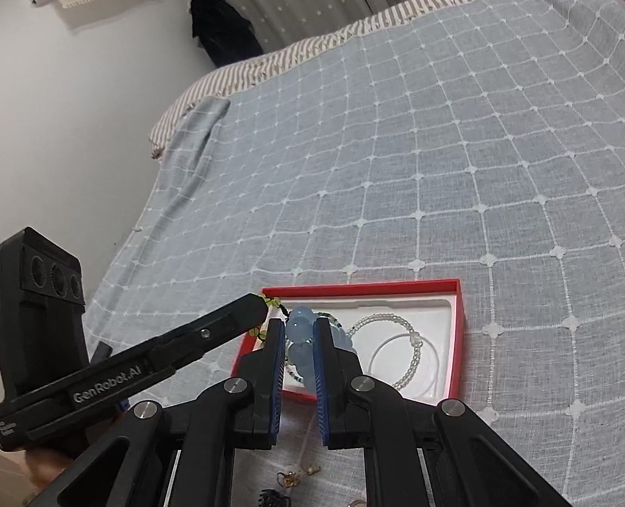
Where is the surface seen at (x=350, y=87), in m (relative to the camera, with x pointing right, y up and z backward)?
(0.096, 0.400, -0.628)

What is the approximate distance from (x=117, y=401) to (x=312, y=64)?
88.6 cm

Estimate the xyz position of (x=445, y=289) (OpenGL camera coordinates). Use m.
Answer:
(0.096, -0.026, -0.196)

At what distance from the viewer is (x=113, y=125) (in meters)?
1.44

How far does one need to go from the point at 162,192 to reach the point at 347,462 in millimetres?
927

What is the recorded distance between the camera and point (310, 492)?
0.18 m

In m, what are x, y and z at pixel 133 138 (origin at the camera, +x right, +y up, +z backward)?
(-1.173, 0.764, -1.574)

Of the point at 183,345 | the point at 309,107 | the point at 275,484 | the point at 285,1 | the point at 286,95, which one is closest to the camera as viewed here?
the point at 183,345

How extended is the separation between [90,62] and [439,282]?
7.349ft

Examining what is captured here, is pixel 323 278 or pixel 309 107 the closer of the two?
pixel 323 278

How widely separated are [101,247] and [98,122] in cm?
79.8

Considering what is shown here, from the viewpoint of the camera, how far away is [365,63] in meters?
0.61

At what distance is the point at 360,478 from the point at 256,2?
9.380 ft

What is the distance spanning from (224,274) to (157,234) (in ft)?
1.29

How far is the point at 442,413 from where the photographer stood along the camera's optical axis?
64mm

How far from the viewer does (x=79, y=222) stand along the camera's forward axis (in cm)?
127.6

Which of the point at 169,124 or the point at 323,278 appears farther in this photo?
the point at 169,124

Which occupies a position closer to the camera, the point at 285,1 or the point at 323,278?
the point at 323,278

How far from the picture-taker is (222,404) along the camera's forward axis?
6.8cm

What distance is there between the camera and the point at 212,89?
0.91 metres

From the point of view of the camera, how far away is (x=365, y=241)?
335mm

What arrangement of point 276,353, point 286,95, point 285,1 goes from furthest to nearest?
point 285,1, point 286,95, point 276,353

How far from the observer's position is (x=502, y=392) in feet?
0.54
